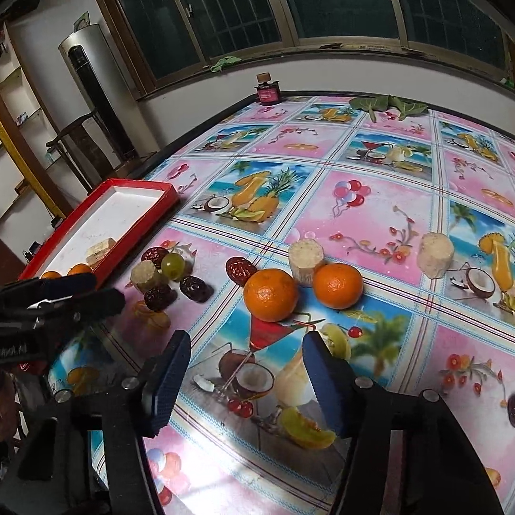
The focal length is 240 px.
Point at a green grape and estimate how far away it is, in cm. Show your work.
Position in the image: (174, 265)
Opposite edges: (166, 276), (181, 256)
Apparent span = √((181 - 166)² + (276 - 256)²) = 25 px
Actual span ≈ 2.3 cm
Depth = focal length · actual span / apparent span = 240 · 2.3 / 25 = 22.1 cm
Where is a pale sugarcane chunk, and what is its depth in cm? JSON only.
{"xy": [145, 276], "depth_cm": 20.9}
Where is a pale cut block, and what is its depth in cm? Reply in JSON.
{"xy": [435, 254], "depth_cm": 13.8}
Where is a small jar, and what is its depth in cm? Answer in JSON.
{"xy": [268, 92], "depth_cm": 48.8}
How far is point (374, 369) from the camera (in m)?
0.131
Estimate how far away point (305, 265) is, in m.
0.163
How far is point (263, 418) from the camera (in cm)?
13.1
